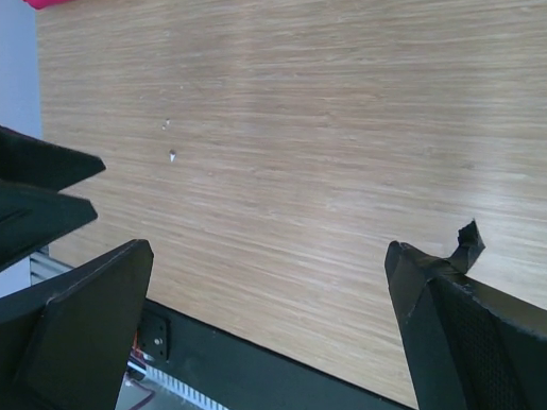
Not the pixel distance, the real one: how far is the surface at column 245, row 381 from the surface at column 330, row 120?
34.7 cm
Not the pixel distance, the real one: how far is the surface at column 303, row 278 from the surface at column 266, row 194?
10.4 cm
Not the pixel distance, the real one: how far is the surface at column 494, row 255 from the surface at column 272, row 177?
23.6 cm
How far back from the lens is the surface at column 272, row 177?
47.1 cm
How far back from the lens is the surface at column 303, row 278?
46.8 cm
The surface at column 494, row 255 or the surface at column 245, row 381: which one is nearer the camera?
the surface at column 494, row 255
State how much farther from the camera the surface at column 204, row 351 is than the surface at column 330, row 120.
15.5 cm
